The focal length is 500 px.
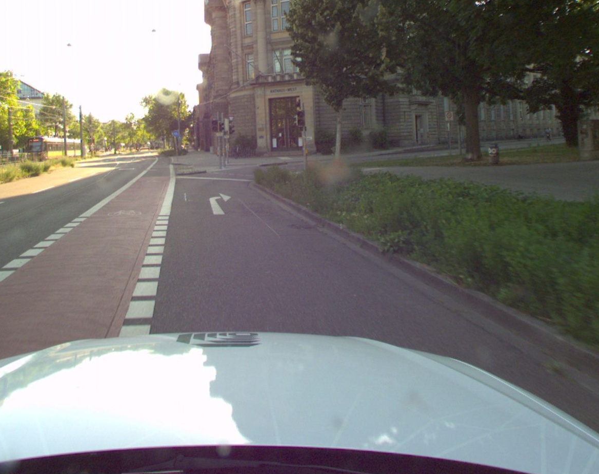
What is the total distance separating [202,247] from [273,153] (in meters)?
39.4

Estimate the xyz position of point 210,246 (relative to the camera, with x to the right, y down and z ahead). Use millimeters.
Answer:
(-1416, 150, 7731)

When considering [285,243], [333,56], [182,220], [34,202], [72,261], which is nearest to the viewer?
[72,261]

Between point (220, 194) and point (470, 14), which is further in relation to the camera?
point (220, 194)

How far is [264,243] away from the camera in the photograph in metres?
8.16

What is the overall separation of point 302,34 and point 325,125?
31897 mm

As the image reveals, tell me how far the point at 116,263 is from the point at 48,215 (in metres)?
5.87

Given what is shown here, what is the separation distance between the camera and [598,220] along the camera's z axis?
24.7 feet

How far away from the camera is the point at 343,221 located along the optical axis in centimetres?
921

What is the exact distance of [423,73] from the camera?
70.3ft

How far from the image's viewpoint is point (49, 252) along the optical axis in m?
7.18

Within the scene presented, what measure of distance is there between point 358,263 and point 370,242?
0.79 meters

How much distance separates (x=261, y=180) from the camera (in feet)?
59.1

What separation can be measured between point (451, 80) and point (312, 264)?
1717 centimetres

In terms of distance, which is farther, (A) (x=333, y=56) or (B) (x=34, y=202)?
(A) (x=333, y=56)

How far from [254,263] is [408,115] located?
47064mm

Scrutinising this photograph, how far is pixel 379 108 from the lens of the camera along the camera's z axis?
5097cm

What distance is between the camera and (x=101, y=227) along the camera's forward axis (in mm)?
9345

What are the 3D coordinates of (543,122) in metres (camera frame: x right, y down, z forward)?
(38.12, -18.53, 85.79)

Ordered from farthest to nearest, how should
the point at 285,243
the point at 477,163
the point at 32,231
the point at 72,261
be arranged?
the point at 477,163 > the point at 32,231 > the point at 285,243 > the point at 72,261

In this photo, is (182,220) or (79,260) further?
(182,220)

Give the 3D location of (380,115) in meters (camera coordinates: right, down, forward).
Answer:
(7.96, -12.14, 51.11)

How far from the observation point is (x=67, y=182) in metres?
22.1
